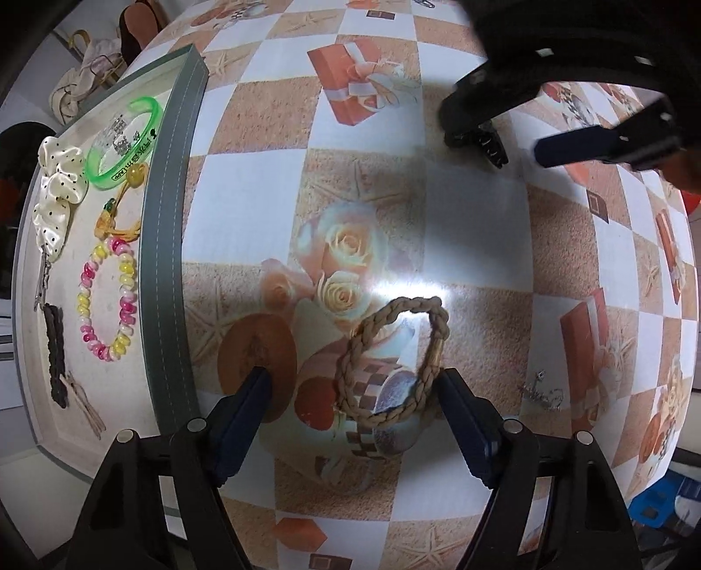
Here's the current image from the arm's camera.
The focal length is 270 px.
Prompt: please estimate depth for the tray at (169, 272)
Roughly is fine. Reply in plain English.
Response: The depth at the tray at (169, 272) is 11cm.

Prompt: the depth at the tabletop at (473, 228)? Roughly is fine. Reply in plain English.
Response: The estimated depth of the tabletop at (473, 228) from the camera is 12cm.

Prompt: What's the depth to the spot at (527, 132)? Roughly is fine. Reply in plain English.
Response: Along the camera's viewing axis, the spot at (527, 132) is 13cm out.

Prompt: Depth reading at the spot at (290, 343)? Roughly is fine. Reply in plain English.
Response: From where the picture was taken, the spot at (290, 343) is about 12cm away.

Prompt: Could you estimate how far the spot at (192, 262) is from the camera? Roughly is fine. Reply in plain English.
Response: The distance from the camera to the spot at (192, 262) comes out to 12cm.

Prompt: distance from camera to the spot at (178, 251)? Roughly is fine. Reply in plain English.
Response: From where the picture was taken, the spot at (178, 251) is about 12cm away.

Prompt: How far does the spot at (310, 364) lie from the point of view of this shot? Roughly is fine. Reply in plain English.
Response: The estimated depth of the spot at (310, 364) from the camera is 12cm.

